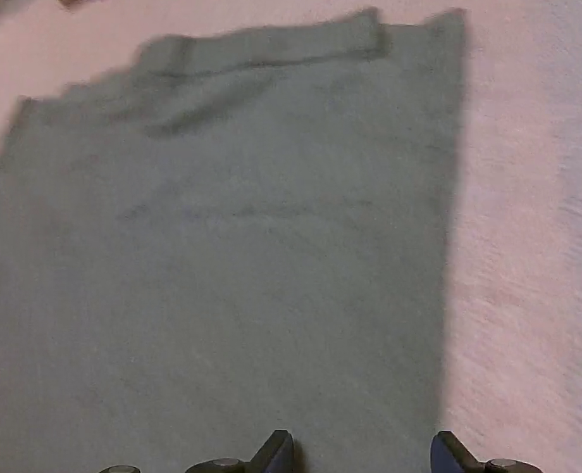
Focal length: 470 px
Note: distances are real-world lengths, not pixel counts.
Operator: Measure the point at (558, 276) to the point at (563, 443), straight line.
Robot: 75 mm
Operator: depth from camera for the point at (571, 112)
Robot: 230 mm
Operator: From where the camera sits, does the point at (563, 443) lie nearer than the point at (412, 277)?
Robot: yes
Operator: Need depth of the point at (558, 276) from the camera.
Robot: 183 mm
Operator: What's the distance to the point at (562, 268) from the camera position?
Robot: 184 mm
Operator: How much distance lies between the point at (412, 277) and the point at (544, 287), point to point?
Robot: 60 mm
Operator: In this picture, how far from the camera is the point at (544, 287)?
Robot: 182 mm
